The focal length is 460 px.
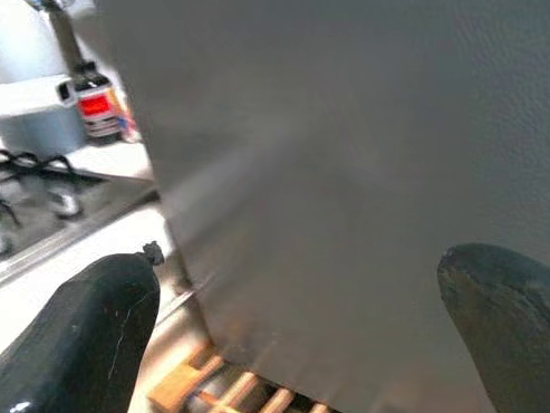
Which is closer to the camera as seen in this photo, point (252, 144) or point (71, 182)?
point (252, 144)

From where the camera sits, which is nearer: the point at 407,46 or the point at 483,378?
the point at 483,378

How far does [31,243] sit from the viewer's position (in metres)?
0.416

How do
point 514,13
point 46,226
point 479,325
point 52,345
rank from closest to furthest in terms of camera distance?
point 52,345 → point 479,325 → point 514,13 → point 46,226

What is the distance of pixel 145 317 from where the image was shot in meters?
0.088

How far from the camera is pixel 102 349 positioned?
0.068 metres

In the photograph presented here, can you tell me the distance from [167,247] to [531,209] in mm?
327

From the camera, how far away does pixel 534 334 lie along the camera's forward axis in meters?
0.068

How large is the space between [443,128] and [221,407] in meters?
0.342

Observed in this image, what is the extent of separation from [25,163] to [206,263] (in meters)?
0.388

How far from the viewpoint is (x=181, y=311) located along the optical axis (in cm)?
48.7

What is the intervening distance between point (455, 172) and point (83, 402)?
223 millimetres

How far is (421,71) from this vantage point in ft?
0.754

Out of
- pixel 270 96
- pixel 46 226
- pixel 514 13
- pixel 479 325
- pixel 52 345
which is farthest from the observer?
pixel 46 226

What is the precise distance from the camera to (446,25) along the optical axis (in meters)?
0.213

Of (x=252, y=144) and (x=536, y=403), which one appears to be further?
(x=252, y=144)

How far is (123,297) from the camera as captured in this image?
79mm

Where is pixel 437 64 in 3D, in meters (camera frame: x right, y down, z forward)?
(0.079, -0.068, 0.224)

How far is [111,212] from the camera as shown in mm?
460

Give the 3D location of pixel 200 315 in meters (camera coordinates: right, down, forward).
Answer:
(-0.083, 0.124, 0.510)

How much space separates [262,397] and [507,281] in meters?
0.452

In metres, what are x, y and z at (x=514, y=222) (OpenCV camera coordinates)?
(0.124, 0.009, 0.237)
